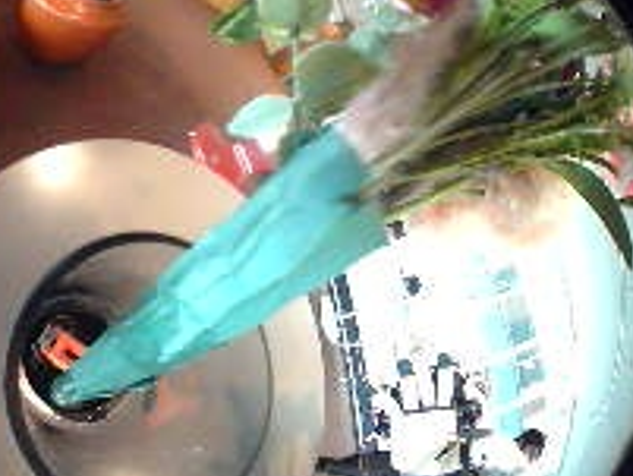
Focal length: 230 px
- which one is more distant the dark vase at (70, 348) or the spot at pixel (363, 379)
1. the dark vase at (70, 348)
2. the spot at pixel (363, 379)
- 2
- Is it the spot at pixel (199, 96) or the spot at pixel (193, 162) that's closer to the camera?
1. the spot at pixel (199, 96)
2. the spot at pixel (193, 162)
- 2
- For my depth test, please say which of the spot at pixel (225, 29) and the spot at pixel (385, 420) is the farther object.
1. the spot at pixel (385, 420)
2. the spot at pixel (225, 29)
- 2
- Estimate depth: the spot at pixel (209, 143).
1. 81.9 inches
2. 25.0 inches
3. 148.3 inches
4. 45.2 inches
- 4
